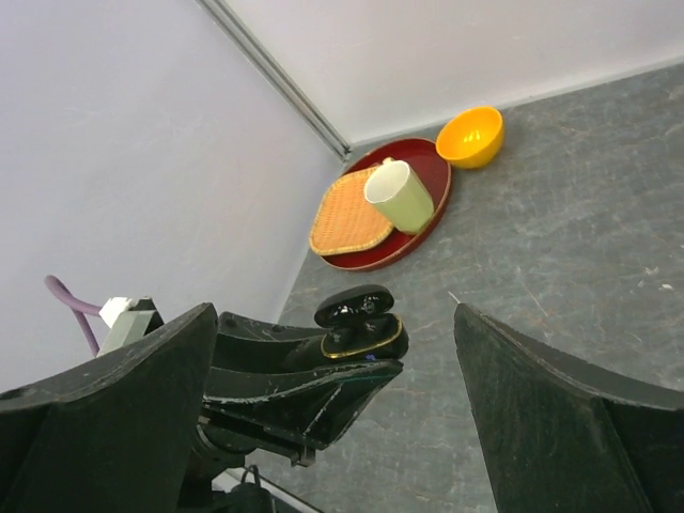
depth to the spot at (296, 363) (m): 0.29
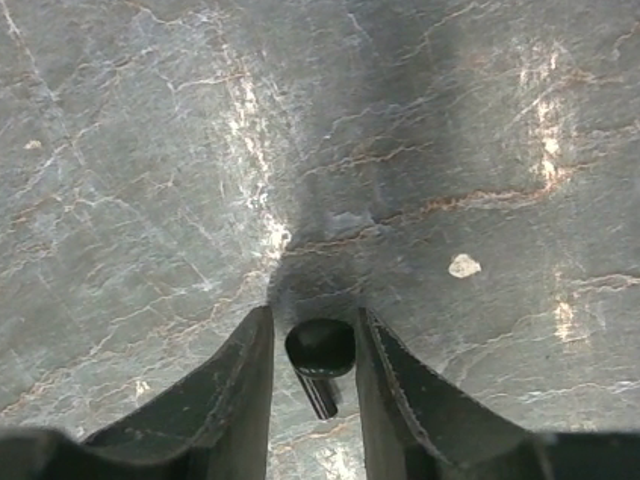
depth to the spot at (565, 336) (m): 0.14
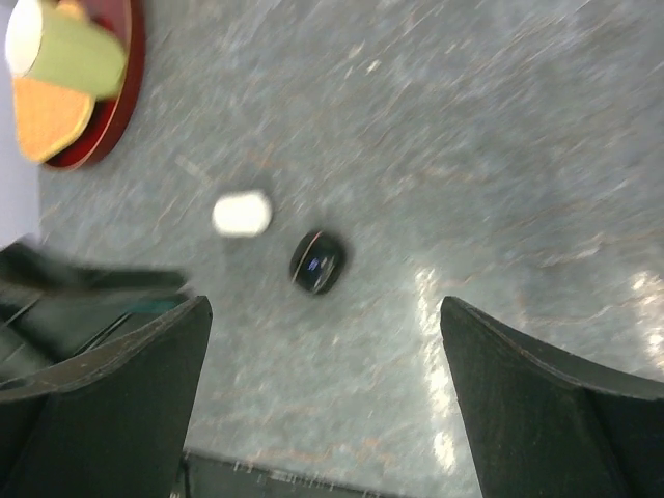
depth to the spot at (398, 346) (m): 0.32
